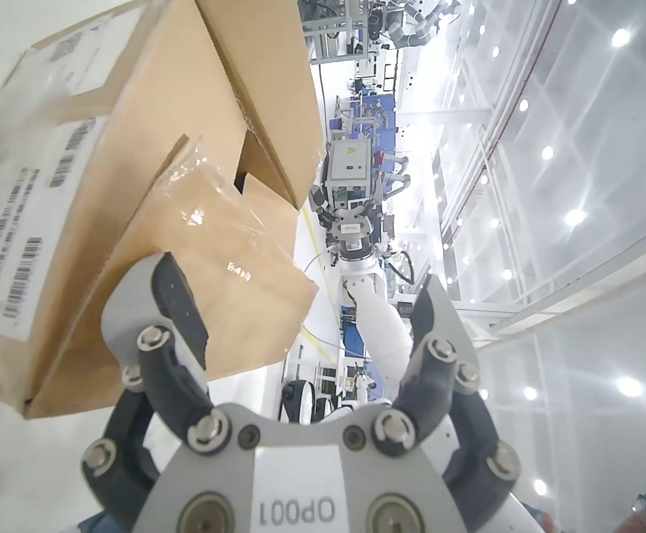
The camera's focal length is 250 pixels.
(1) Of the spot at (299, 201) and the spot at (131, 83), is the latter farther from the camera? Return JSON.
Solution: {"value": false}
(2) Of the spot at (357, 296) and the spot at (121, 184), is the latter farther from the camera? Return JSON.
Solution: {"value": false}
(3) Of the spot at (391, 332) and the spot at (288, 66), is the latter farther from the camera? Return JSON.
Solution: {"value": false}
